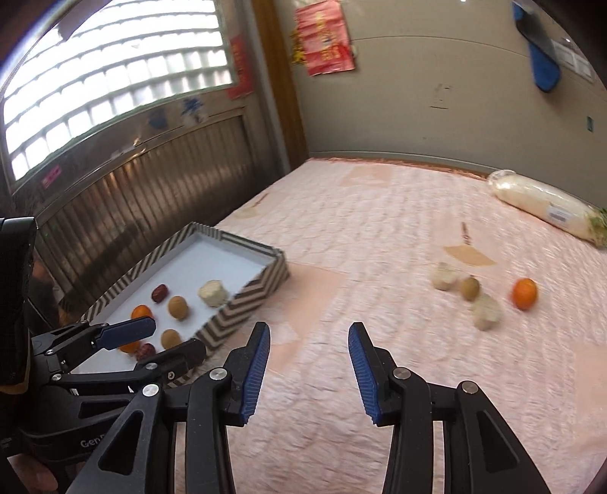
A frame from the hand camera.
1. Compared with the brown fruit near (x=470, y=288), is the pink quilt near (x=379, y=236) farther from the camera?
Yep
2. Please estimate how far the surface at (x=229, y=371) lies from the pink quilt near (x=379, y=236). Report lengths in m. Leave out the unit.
0.28
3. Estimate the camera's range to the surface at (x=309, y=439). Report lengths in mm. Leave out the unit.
138
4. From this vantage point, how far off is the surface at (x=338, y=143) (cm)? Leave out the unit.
71
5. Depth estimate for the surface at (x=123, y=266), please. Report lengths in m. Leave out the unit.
0.39
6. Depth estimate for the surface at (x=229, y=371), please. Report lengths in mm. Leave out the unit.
76
